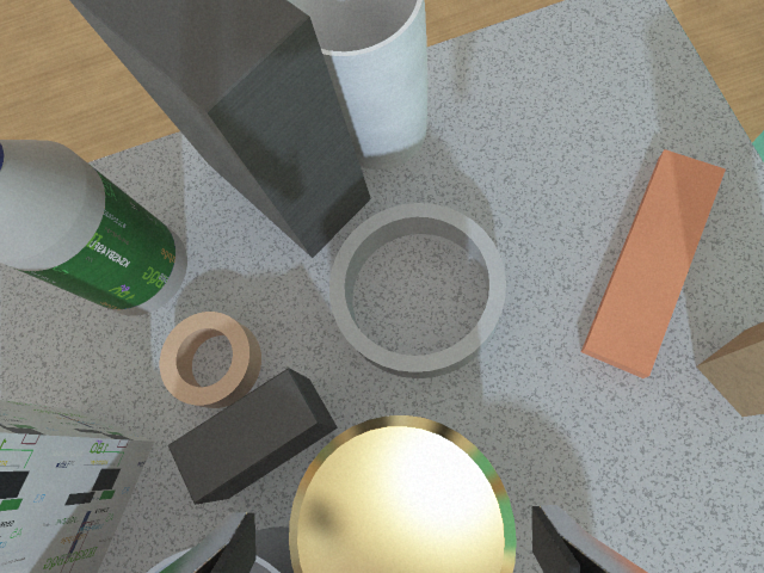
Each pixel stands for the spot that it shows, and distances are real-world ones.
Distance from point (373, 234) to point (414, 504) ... 16 cm
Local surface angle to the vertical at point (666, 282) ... 90°
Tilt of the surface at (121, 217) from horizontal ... 90°
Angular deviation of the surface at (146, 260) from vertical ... 0°
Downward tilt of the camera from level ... 71°
